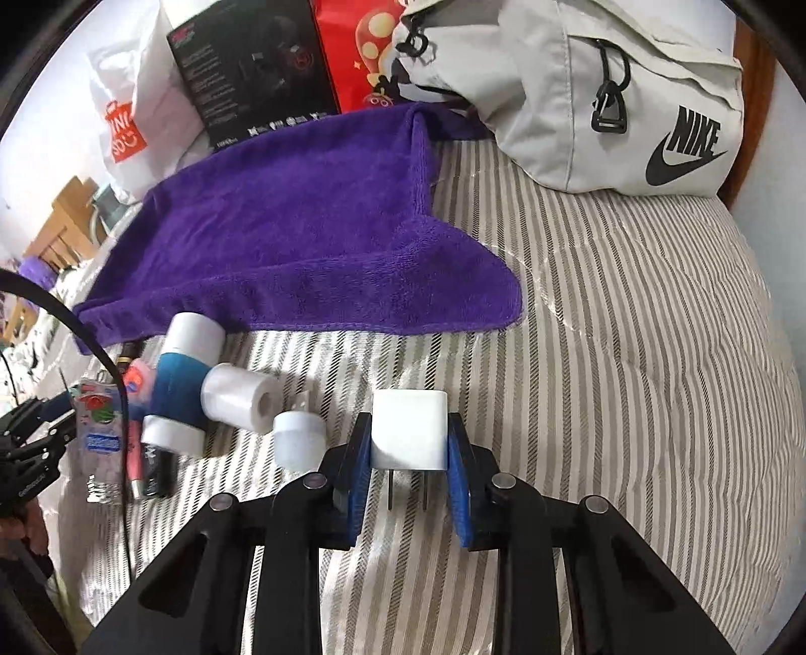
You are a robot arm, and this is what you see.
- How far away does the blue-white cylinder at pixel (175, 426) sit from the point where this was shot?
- It's 4 in away.
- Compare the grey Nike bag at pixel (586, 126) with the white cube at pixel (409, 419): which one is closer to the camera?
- The white cube is nearer.
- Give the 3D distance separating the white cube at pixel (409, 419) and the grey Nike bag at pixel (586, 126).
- approx 8 in
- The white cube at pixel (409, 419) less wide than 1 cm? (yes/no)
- no
